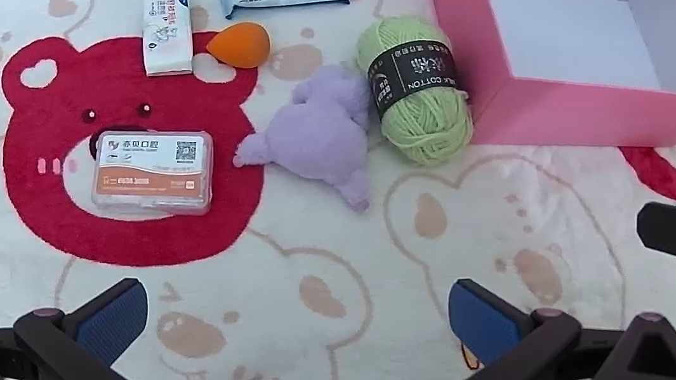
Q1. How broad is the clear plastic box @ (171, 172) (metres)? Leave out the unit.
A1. 0.059

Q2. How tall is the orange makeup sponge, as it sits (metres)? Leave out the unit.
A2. 0.026

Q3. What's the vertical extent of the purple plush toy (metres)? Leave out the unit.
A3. 0.026

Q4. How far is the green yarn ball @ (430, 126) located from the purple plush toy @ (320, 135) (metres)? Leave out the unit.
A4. 0.080

